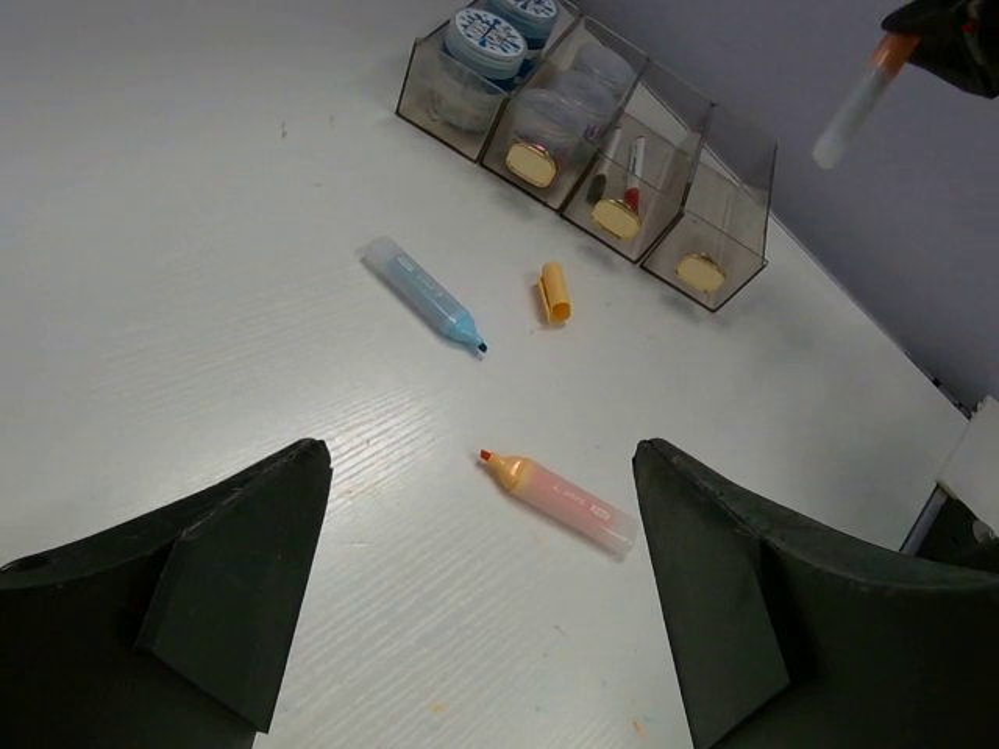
The span of the blue marker at (423, 295) from edge to edge is 2.5cm.
The span of the blue marker at (423, 295) along its longest direction is 10.4cm.
The distance from the camera to the loose orange cap is 42.9cm.
The estimated depth of the pink marker at (559, 503) from the camera is 34.8cm.
